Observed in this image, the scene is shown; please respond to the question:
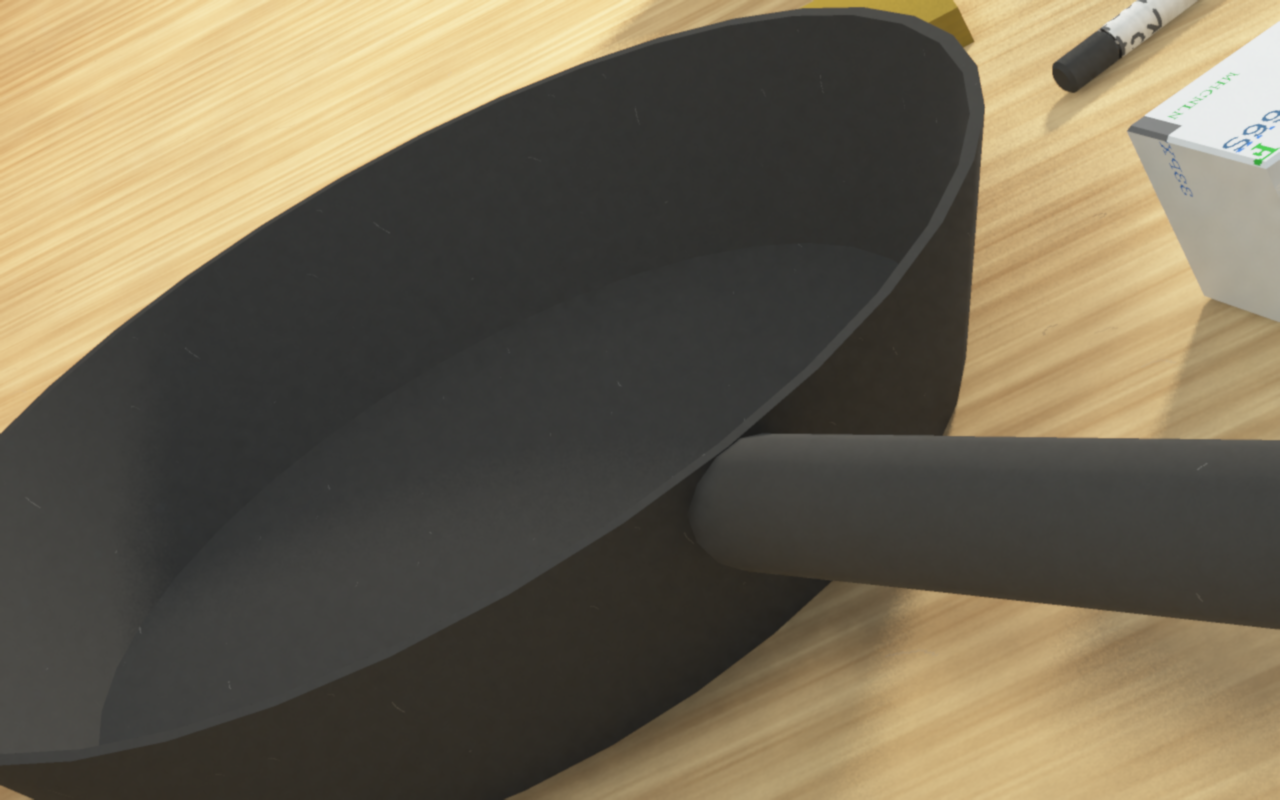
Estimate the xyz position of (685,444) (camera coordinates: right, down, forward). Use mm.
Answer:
(9, 9, 590)

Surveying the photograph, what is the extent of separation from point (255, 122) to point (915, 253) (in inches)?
18.28

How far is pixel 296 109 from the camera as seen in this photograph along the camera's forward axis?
93.0cm

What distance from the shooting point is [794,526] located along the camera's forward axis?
1.476ft

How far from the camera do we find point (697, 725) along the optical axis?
1.662 feet

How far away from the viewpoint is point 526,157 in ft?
2.245

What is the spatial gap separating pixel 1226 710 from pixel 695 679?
106 millimetres

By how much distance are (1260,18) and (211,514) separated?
0.248m

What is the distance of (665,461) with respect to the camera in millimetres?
588

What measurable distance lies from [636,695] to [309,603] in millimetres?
122

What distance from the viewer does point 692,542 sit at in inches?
19.30

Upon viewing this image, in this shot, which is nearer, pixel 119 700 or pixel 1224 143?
pixel 1224 143

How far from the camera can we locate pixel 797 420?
1.616 feet

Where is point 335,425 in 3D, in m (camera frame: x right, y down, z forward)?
(-0.068, 0.006, 0.682)

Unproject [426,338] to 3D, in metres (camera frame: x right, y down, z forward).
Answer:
(-0.048, -0.014, 0.687)

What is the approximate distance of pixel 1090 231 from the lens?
593 millimetres

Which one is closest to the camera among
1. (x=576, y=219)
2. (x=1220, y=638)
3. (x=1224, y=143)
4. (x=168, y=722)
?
(x=1220, y=638)

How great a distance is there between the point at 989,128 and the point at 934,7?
0.198 ft

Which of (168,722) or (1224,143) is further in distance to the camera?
(168,722)

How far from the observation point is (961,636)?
490 mm

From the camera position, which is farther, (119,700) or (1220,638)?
(119,700)

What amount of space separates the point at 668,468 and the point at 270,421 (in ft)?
0.425

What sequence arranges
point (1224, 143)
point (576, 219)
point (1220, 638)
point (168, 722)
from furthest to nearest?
point (576, 219), point (168, 722), point (1224, 143), point (1220, 638)
